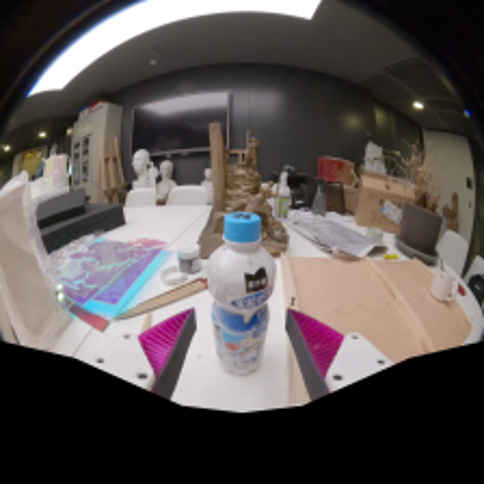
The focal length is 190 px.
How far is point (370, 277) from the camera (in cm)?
41.5
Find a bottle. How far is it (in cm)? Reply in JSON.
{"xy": [240, 273], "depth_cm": 14.3}
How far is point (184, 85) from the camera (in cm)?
193.7
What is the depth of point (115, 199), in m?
2.294
